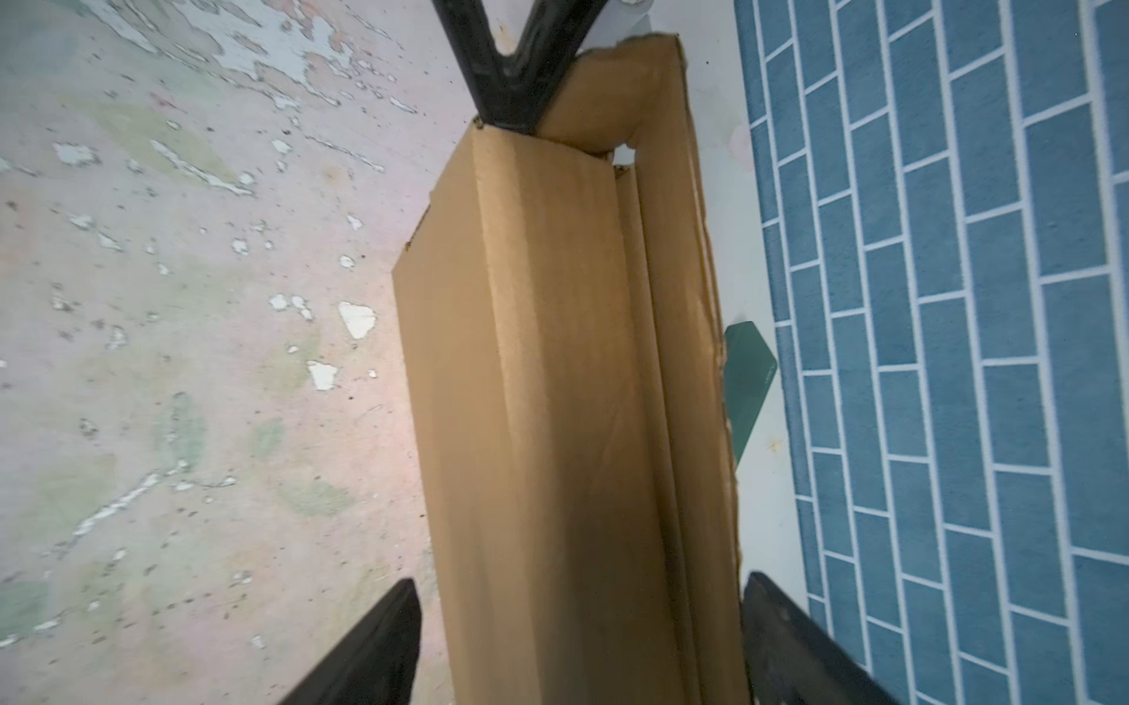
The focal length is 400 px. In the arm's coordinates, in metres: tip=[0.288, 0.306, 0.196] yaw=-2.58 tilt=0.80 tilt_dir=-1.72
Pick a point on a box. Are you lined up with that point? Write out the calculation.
Box: at (554, 272)
Where the gripper would land if lowered straight down: (535, 573)
Gap right in the picture ≈ 0.004 m
Gap up in the picture ≈ 0.078 m
Picture right, in the arm's axes = (cos(yaw), sin(yaw)) = (cos(-2.58), sin(-2.58)) = (-0.846, -0.533)
Picture up, in the arm's axes = (-sin(yaw), cos(yaw)) = (0.533, -0.846)
Move = gap right × picture right + gap up × picture up = 0.004 × (-0.846, -0.533) + 0.078 × (0.533, -0.846) = (0.038, -0.068) m
Goal = tip + move = (0.288, 0.306) + (0.038, -0.068) = (0.326, 0.238) m
Length of the move = √(0.038² + (-0.068)²) = 0.078 m
Lined up (within 0.02 m)? 0.078 ≥ 0.02, so no
